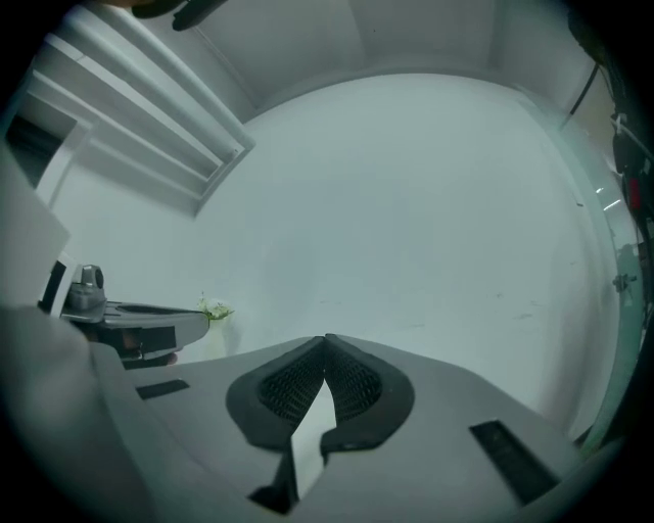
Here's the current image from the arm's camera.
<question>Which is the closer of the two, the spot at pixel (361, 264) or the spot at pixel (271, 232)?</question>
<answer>The spot at pixel (361, 264)</answer>
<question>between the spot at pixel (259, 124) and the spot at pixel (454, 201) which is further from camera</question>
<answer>The spot at pixel (259, 124)</answer>
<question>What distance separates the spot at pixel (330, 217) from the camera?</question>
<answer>0.542 m</answer>
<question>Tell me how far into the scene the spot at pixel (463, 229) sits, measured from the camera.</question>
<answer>0.385 m</answer>
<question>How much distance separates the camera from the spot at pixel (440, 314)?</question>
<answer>0.364 m</answer>
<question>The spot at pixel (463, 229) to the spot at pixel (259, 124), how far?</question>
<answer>1.488 m</answer>
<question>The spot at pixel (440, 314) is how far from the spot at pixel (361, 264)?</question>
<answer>0.278 m</answer>
